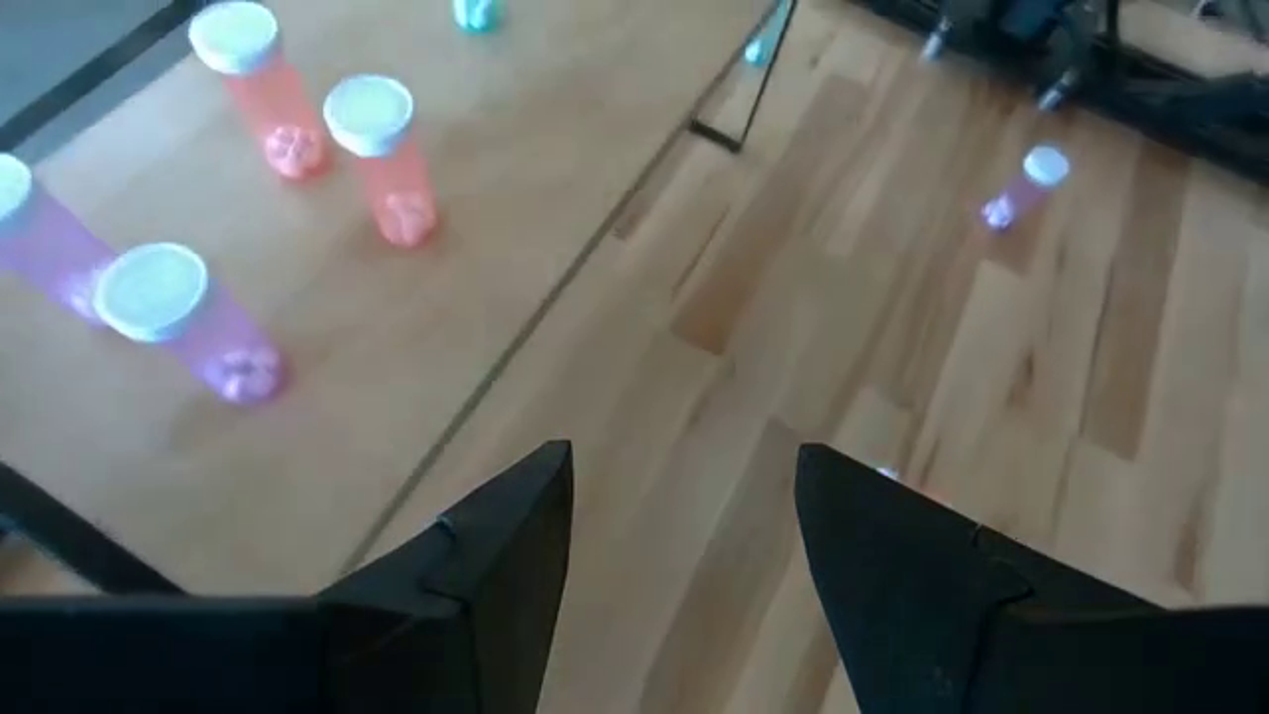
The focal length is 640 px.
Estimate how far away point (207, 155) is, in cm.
25.6
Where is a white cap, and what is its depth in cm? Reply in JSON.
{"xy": [367, 108], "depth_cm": 19.7}
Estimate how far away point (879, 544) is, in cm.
7.9
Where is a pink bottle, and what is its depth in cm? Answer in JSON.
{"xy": [234, 38], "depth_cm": 20.4}
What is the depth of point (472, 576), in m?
0.062
